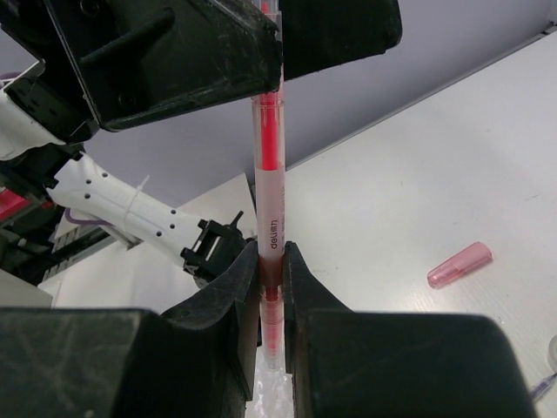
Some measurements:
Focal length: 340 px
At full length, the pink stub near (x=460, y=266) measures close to 85 millimeters.
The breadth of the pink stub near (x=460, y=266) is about 26 millimeters.
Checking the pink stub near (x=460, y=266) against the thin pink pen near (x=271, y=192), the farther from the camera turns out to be the pink stub.
